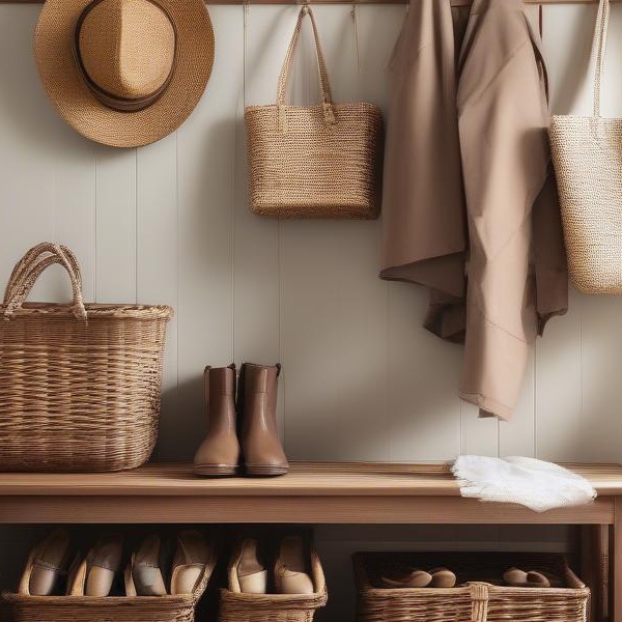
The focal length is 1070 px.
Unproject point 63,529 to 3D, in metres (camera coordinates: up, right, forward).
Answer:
(-0.50, -0.56, 2.40)

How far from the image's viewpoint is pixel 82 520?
7.10 feet

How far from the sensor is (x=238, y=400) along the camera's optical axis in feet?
7.88

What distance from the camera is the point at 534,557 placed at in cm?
247

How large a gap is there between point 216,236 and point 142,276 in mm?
200

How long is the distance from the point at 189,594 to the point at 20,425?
494 millimetres

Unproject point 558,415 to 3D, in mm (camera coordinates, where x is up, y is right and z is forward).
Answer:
(-250, 591, 2583)

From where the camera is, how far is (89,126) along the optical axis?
8.14ft

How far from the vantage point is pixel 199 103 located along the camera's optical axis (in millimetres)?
2543

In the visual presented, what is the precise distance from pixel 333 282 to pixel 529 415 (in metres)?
0.57

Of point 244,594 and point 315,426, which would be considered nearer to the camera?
point 244,594

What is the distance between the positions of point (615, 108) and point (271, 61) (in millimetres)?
821

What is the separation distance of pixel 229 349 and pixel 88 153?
0.58 metres

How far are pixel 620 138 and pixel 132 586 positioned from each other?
1.40 metres

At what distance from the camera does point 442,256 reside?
2.41 meters

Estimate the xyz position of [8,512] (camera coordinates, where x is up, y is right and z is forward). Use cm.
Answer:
(-41, -62, 215)

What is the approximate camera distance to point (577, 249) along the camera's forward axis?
7.64ft

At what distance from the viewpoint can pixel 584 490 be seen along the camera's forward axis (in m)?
2.18

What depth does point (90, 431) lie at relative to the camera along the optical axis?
221 centimetres
